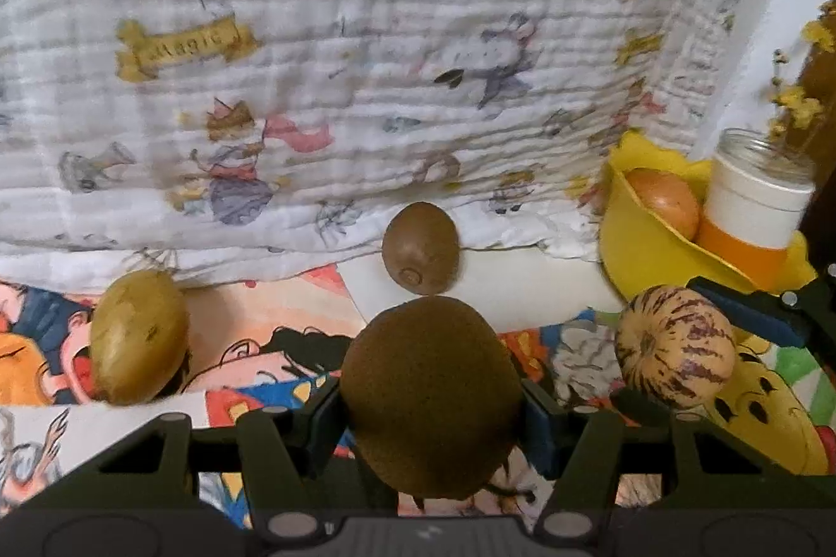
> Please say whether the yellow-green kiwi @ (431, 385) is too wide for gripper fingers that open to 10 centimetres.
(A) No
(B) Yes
(A) No
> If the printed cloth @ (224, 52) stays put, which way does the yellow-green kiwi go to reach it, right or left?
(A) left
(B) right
(A) left
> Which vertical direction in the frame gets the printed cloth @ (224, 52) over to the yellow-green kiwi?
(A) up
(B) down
(B) down
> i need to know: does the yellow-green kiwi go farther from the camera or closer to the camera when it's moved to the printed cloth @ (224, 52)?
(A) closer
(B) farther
(B) farther
